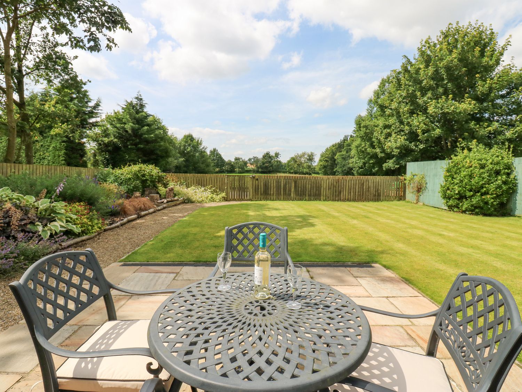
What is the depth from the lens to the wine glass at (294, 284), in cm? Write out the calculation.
Opposite edges: (295, 264), (293, 309)
Actual size across the line of sight ≈ 25.1 cm
Size in the image = sqrt((295 - 293)^2 + (309 - 264)^2) = 45 px
Focal length ≈ 260 px
Distance = focal length * actual size / size in the image = 260 * 25.1 / 45 = 145.0 cm
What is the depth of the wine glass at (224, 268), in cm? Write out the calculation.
Opposite edges: (224, 251), (224, 291)
Actual size across the line of sight ≈ 24.8 cm
Size in the image = 291 - 251 = 40 px
Distance = focal length * actual size / size in the image = 260 * 24.8 / 40 = 161.2 cm
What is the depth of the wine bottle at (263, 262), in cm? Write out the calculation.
Opposite edges: (262, 233), (262, 299)
Actual size across the line of sight ≈ 35.7 cm
Size in the image = 299 - 233 = 66 px
Distance = focal length * actual size / size in the image = 260 * 35.7 / 66 = 140.6 cm
